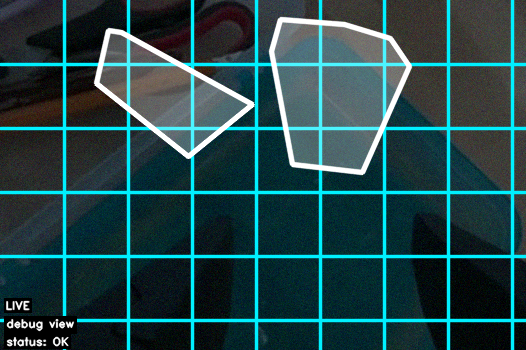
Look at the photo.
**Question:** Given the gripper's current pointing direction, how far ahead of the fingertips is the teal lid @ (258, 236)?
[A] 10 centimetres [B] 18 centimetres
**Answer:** A

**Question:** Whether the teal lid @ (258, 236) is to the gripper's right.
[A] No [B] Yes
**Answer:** A

